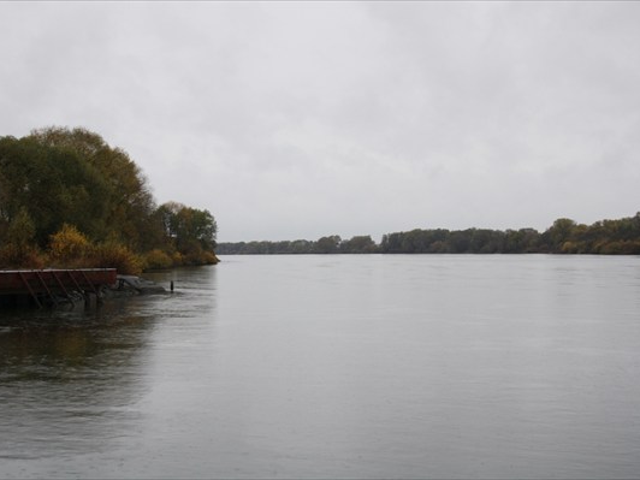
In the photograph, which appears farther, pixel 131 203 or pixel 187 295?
pixel 131 203

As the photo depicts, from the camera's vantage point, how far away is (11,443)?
10682mm

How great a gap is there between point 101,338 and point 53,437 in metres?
12.8

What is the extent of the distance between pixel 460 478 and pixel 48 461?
6.02 m

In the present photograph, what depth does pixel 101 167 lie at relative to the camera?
6754cm

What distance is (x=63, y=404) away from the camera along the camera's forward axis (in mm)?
13289

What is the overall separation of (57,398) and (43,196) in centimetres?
4431

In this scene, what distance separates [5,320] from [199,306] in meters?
10.9

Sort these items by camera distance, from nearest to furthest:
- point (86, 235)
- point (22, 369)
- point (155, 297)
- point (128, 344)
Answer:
point (22, 369)
point (128, 344)
point (155, 297)
point (86, 235)

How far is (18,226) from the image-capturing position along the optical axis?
4727cm

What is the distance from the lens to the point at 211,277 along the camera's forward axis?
7454 centimetres

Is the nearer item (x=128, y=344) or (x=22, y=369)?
(x=22, y=369)

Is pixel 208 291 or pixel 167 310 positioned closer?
pixel 167 310

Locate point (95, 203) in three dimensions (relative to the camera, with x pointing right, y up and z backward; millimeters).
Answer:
(-19425, 3123, -58574)

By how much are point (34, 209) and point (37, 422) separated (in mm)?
45403

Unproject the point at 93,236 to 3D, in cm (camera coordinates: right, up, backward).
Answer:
(-1931, 31, -5761)

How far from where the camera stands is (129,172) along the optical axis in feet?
246

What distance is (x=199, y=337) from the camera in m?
24.5

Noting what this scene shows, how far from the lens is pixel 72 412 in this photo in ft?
41.8

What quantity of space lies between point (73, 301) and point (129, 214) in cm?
4288

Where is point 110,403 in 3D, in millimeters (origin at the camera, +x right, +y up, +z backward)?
(-4228, -3294, -13628)

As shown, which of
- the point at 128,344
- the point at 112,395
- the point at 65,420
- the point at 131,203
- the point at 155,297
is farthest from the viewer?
the point at 131,203

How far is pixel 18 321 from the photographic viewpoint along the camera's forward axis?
2878 cm
